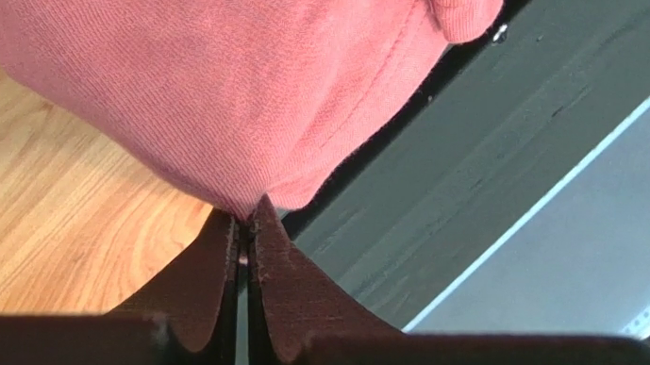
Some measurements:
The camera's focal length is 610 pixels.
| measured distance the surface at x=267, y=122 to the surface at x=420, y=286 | 177 mm |
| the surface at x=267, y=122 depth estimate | 142 mm |
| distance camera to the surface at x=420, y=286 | 298 mm |
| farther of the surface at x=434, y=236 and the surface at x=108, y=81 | The surface at x=434, y=236 |
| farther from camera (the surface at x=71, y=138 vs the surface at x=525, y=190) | The surface at x=525, y=190 |
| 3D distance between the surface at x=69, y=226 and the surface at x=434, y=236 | 161 mm |
